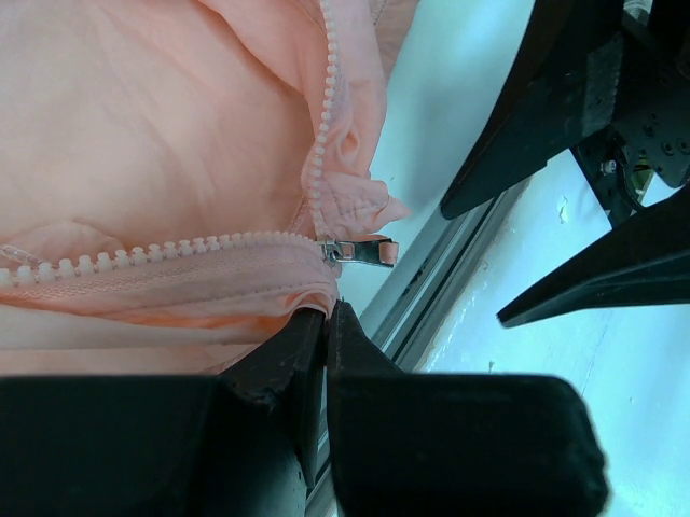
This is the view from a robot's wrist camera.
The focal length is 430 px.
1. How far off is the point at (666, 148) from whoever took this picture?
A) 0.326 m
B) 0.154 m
B)
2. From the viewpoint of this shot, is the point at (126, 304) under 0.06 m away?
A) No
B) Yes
A)
